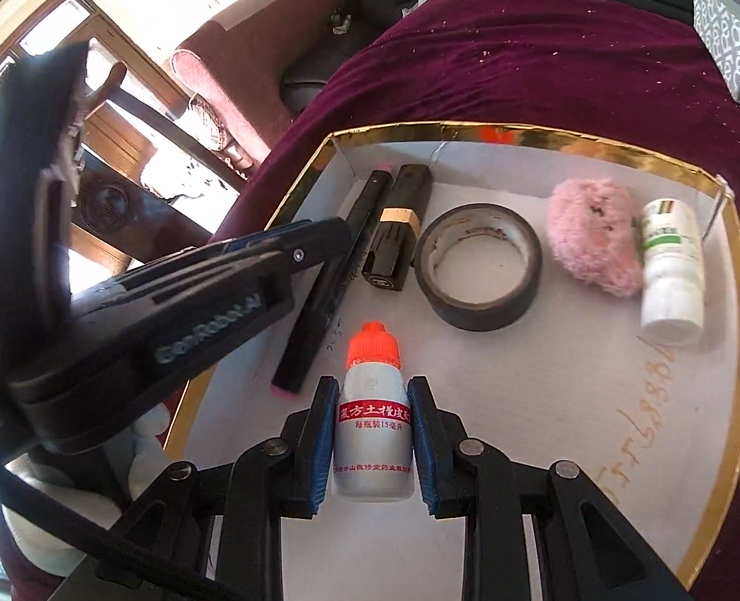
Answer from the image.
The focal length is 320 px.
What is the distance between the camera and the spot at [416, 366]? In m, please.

0.14 m.

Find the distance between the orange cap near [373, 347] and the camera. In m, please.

It's roughly 0.12 m from the lens.

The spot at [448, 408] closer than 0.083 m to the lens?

no

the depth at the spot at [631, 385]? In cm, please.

Somewhere near 10 cm.

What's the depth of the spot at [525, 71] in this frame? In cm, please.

I'd estimate 19 cm.

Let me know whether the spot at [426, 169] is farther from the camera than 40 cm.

no

